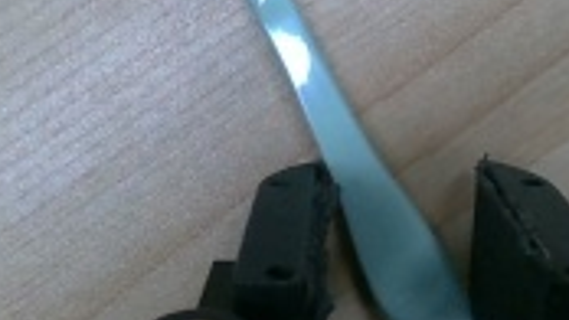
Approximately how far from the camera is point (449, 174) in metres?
0.107

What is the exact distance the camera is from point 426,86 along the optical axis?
10.6cm

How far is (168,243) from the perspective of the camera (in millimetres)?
110

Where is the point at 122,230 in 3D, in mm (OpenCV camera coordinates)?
(-25, 11, 110)

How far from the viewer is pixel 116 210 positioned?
0.362 ft

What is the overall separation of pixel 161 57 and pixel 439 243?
49 mm

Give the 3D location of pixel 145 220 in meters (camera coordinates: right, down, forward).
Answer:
(-0.021, 0.009, 0.110)

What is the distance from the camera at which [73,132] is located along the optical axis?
0.359 feet

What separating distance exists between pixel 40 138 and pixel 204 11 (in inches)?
1.24

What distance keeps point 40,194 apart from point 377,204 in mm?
53

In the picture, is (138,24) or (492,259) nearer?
(492,259)

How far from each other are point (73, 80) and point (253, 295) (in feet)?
0.179

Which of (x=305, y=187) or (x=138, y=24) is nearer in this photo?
(x=305, y=187)

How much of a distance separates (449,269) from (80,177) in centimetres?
5.7

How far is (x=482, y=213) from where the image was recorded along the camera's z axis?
86 millimetres

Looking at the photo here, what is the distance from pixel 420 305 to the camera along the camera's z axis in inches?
3.60

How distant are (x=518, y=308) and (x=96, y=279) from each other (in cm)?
6.6

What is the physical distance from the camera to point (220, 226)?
4.32 inches

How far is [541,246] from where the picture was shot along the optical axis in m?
0.072

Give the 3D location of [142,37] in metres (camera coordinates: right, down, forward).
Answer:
(-0.021, -0.018, 0.108)

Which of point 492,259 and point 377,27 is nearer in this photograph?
point 492,259
